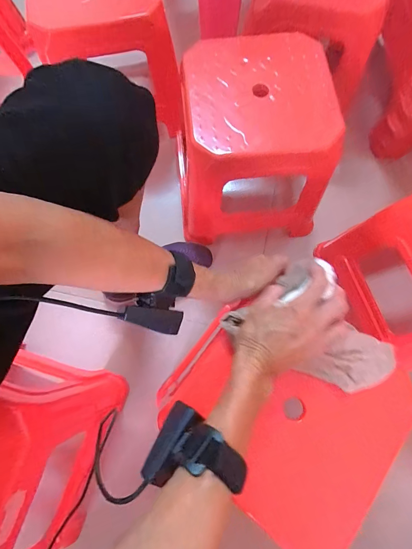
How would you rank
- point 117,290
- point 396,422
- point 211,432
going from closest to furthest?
1. point 211,432
2. point 117,290
3. point 396,422

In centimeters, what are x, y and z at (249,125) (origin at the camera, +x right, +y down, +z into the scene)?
(7.0, -24.0, 48.0)

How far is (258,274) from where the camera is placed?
376 millimetres

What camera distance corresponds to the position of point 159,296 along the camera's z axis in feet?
1.087

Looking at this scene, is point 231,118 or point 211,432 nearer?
point 211,432

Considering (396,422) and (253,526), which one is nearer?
(396,422)

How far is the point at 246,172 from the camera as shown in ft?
1.583

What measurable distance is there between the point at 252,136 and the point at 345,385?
38.2 cm

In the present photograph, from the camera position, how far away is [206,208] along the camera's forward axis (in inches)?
22.37

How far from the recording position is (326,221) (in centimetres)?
85.8

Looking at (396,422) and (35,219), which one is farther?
(396,422)

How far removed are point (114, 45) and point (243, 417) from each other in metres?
0.654

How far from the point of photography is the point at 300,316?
31.1 cm

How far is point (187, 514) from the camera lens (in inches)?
7.83

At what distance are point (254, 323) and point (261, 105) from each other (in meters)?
0.379

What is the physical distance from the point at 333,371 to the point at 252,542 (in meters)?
0.448

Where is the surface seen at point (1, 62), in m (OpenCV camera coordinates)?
(-0.476, -0.492, 0.693)

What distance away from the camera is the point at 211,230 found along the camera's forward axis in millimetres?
646

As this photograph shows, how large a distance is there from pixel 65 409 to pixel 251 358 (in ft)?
0.983

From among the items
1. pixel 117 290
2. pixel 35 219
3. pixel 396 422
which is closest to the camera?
pixel 35 219

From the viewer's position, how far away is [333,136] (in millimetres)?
463

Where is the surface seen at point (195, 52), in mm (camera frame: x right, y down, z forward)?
(-18, -376, 505)

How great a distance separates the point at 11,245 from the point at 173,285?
0.505 feet
